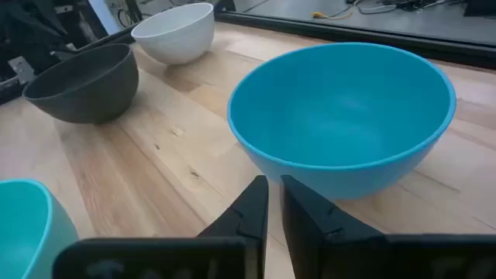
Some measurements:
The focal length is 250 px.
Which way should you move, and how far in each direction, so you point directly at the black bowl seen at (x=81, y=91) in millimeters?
213 mm to the left, then 5 mm up
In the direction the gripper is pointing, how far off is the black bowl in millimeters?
206 mm
